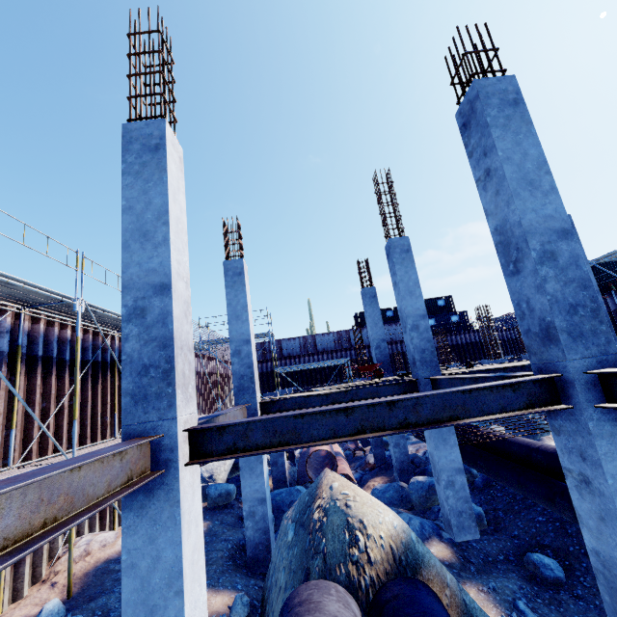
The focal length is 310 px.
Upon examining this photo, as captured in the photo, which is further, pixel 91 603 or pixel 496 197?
pixel 91 603

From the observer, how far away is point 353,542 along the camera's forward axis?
14.1 ft

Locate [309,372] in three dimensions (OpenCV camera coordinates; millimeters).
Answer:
(153, 6780, 32625)

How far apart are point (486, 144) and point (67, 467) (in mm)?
5757

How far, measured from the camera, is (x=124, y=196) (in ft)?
13.2

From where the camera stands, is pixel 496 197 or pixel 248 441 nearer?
pixel 248 441

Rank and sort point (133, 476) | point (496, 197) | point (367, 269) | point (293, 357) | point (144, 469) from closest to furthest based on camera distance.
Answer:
point (133, 476)
point (144, 469)
point (496, 197)
point (367, 269)
point (293, 357)

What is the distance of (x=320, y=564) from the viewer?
4.32 metres

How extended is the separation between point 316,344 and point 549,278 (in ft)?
106

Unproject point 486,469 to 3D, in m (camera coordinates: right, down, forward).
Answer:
(5.42, 4.89, 9.41)

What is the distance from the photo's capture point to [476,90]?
4.37 metres

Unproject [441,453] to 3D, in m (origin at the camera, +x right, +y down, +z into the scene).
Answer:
(3.38, 3.70, 7.87)

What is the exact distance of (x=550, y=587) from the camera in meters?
6.68

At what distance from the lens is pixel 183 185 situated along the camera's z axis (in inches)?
185

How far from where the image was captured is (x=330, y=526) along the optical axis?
14.6 ft

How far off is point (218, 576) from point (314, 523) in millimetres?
3736

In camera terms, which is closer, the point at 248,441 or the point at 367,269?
the point at 248,441

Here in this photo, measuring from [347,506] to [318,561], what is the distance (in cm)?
79

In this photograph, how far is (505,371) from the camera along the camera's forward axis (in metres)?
8.59

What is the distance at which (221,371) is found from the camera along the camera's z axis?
26.0 m

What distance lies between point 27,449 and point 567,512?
1258cm

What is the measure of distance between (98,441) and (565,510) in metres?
13.1

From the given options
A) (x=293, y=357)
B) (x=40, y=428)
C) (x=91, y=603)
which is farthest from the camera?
(x=293, y=357)
